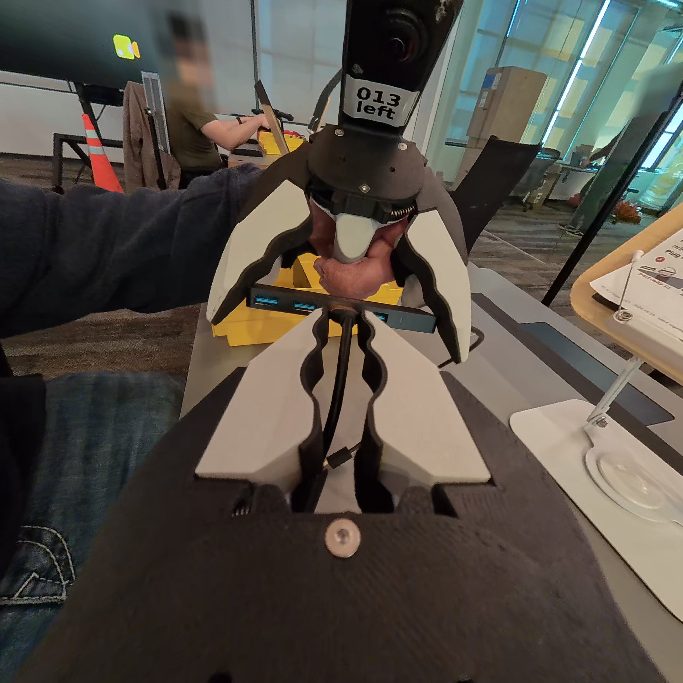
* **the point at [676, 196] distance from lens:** 4.66 m
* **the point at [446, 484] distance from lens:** 0.06 m
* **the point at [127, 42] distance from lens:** 2.44 m
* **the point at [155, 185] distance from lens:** 1.83 m
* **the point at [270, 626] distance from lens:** 0.04 m
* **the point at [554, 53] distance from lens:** 4.26 m
